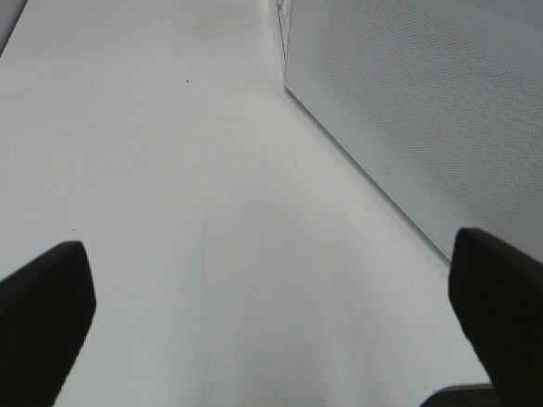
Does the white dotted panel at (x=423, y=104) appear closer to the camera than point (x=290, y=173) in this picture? yep
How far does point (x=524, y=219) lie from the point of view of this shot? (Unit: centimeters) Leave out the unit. 29.5
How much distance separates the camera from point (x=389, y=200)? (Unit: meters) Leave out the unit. 0.430
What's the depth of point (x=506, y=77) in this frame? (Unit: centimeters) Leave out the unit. 26.8
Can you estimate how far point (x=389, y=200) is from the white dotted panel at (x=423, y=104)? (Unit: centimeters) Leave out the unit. 11.6
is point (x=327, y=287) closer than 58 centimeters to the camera yep
